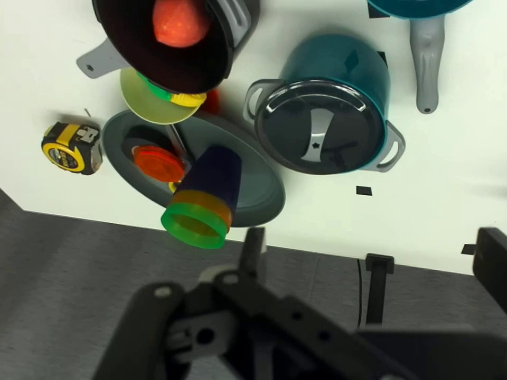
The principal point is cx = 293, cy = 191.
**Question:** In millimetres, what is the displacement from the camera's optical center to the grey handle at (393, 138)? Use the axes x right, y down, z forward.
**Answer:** (89, -47, 341)

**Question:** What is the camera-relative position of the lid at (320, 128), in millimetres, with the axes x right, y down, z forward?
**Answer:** (24, -54, 334)

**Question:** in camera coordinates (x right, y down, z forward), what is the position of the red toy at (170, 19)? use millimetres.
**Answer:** (-102, -144, 324)

